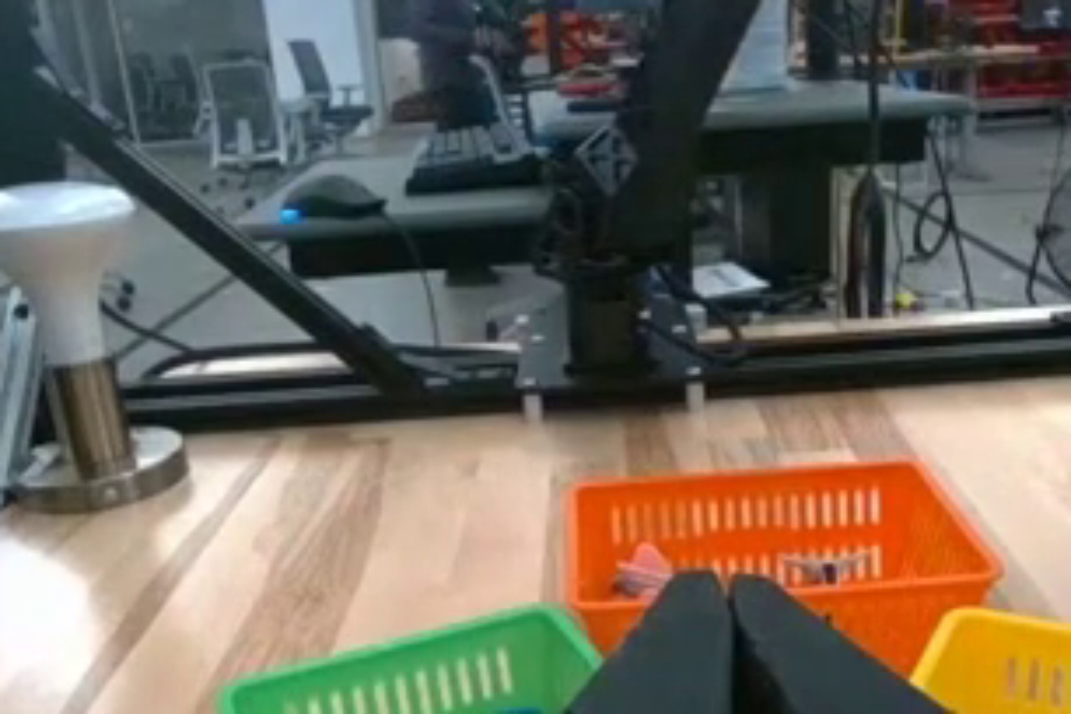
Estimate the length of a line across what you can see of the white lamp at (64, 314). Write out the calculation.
True size ~ 18.0 cm
Edge pixels: (38, 188), (104, 507)
Apparent size = sqrt((104 - 38)**2 + (507 - 188)**2) = 326 px
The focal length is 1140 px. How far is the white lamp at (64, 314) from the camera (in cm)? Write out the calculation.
Depth = focal length * true size / apparent size = 1140 * 18.0 / 326 = 62.9 cm
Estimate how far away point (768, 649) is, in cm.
8.5
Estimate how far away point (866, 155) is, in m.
1.17
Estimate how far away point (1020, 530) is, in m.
0.55
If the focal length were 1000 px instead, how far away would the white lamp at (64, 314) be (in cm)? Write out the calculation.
Depth = focal length * true size / apparent size = 1000 * 18.0 / 326 = 55.2 cm
